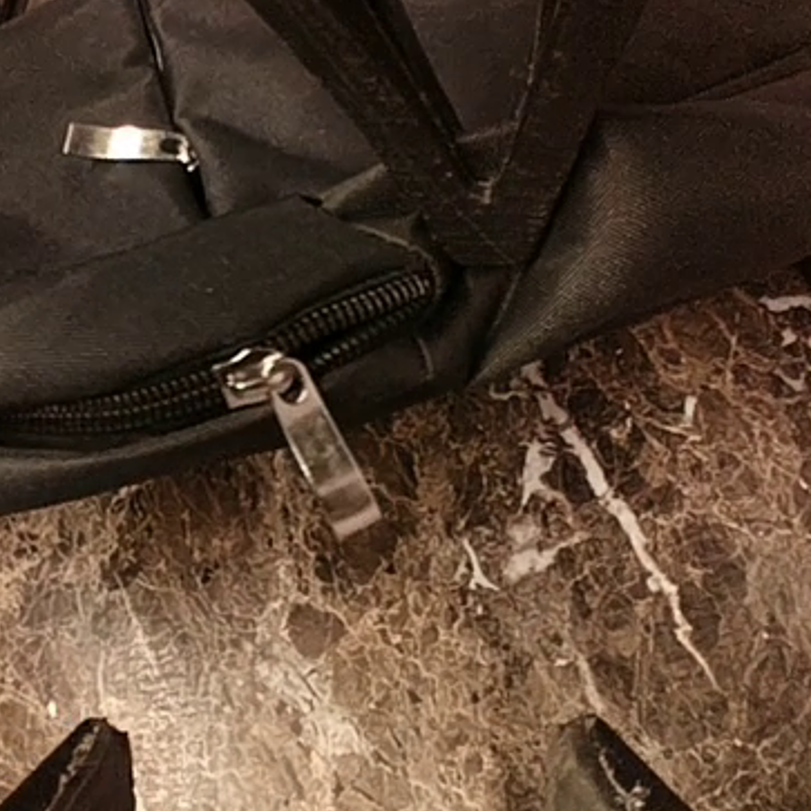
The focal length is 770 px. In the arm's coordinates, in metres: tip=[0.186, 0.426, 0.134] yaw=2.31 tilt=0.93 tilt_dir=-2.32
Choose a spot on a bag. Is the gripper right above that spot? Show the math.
Bag: pixel (16, 325)
Going straight down, the gripper lands at: (391, 745)
Offset right in the image ≈ -0.055 m
Offset up in the image ≈ 0.068 m
Image right, in the arm's axes = (cos(yaw), sin(yaw)) = (cos(2.31), sin(2.31)) = (-0.674, 0.739)
Image up, in the arm's axes = (-sin(yaw), cos(yaw)) = (-0.739, -0.674)
Move = offset right × image right + offset up × image up = -0.055 × (-0.674, 0.739) + 0.068 × (-0.739, -0.674) = (-0.013, -0.086) m
Target = tip + move = (0.186, 0.426) + (-0.013, -0.086) = (0.173, 0.340) m
Distance to move = √((-0.013)² + (-0.086)²) = 0.087 m
Lined up (within 0.02 m)? 0.087 ≥ 0.02, so no
